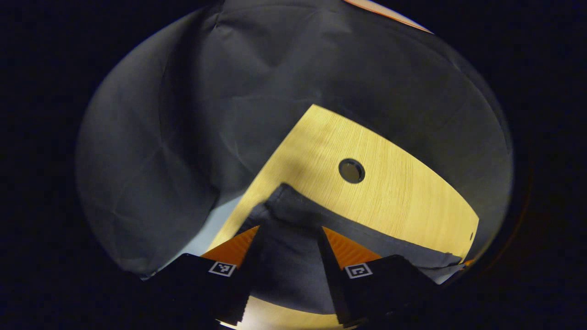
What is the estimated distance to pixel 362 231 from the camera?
193mm

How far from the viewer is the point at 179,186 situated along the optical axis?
44.2 centimetres

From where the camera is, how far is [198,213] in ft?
2.189

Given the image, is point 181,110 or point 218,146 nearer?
point 181,110

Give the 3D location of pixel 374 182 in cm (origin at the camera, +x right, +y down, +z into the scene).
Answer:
(15.1, 3.0, 24.1)

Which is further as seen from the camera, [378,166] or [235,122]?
[235,122]

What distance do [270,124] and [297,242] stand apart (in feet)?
1.351

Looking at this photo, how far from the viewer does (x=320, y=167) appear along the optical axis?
24.3cm

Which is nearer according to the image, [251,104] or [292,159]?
[292,159]

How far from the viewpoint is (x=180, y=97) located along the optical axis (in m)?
0.265

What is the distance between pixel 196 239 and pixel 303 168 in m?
1.039

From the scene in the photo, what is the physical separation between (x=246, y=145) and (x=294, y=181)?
0.401m

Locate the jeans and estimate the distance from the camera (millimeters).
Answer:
(289, 256), 166 millimeters

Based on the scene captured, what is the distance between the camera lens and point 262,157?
24.34 inches

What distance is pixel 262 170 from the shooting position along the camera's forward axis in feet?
0.758

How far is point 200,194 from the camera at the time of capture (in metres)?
0.616

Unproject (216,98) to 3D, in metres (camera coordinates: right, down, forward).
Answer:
(-0.242, -0.247, 0.367)

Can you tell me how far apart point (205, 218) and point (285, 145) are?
85.6 centimetres
